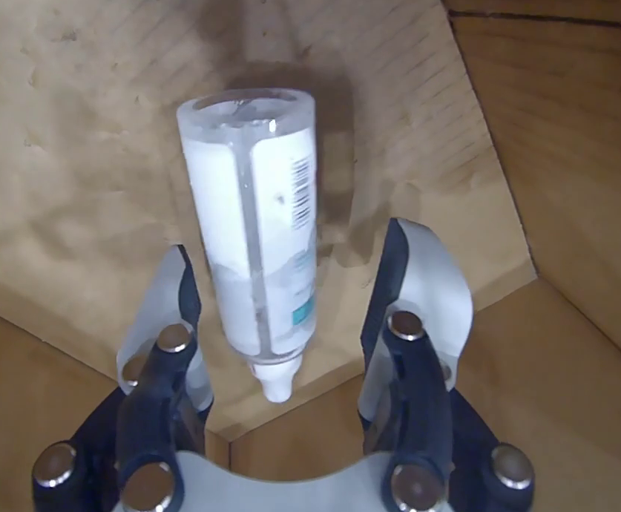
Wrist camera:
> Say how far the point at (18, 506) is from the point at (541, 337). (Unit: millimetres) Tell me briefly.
About 234 mm, straight-line.
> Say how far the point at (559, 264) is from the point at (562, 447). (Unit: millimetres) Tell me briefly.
About 76 mm, straight-line.
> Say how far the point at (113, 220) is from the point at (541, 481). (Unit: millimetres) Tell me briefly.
About 203 mm, straight-line.
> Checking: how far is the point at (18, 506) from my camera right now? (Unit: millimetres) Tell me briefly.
Around 128 mm.
